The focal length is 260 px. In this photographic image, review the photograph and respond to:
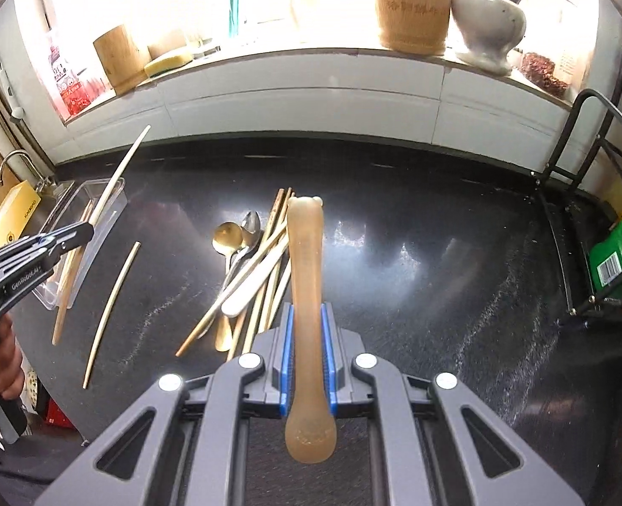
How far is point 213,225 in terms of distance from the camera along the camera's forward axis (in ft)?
1.119

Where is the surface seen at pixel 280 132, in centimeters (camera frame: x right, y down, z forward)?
(-4.8, -18.9, 37.7)

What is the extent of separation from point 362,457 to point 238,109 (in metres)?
0.479

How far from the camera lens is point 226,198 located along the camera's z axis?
36.7 centimetres

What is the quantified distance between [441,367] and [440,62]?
344 millimetres

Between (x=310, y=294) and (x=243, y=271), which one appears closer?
(x=310, y=294)

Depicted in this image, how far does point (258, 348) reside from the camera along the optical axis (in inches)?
3.55

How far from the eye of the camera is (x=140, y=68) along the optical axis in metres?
0.308

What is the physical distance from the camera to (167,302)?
28.4 cm

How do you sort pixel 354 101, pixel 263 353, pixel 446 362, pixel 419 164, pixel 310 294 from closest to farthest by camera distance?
pixel 263 353 < pixel 310 294 < pixel 446 362 < pixel 354 101 < pixel 419 164

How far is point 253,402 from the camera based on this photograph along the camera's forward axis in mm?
62

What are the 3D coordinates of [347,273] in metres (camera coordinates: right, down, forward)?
(0.040, 0.022, 0.283)

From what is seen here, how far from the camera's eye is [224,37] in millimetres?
283

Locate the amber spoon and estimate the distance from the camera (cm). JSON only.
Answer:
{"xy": [305, 258], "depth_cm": 13.0}

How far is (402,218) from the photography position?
315 mm

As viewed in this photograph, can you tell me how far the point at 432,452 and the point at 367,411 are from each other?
0.023m

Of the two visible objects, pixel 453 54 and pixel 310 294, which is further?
pixel 453 54

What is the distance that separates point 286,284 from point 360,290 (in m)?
0.079
